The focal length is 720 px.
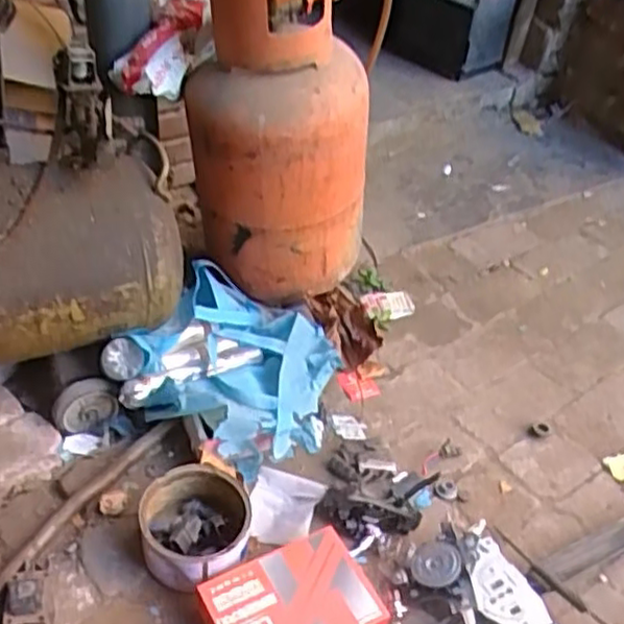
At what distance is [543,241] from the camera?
1.741m

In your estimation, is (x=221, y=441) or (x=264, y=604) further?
(x=221, y=441)

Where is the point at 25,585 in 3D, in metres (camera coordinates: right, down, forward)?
(-0.366, 0.350, 0.884)

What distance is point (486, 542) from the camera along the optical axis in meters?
1.023

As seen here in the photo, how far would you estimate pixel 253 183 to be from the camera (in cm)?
119.7

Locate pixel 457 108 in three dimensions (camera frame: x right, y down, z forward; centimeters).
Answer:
(41.4, -58.0, 213.3)

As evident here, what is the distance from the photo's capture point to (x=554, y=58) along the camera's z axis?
222.1cm

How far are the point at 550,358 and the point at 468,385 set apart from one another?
0.191 metres

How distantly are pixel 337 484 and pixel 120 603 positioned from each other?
0.356 meters

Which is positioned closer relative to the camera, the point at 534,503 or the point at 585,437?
the point at 534,503

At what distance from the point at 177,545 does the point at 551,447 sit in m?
0.653

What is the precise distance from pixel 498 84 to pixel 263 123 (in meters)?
1.291

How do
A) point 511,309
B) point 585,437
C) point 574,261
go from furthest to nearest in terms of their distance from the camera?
point 574,261 → point 511,309 → point 585,437

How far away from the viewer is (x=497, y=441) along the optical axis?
122.9 cm

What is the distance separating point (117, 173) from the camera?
1.040 meters

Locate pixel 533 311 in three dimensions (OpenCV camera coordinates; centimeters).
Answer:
(45.3, 0.1, 150.7)

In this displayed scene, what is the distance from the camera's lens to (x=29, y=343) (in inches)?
40.12

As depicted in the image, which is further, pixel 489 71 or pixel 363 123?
pixel 489 71

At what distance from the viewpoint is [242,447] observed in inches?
43.97

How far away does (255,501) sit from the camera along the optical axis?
108.1cm

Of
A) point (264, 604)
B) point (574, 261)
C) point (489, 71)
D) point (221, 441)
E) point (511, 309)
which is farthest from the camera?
point (489, 71)

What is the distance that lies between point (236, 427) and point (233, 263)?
35.4cm

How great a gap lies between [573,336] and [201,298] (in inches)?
28.88
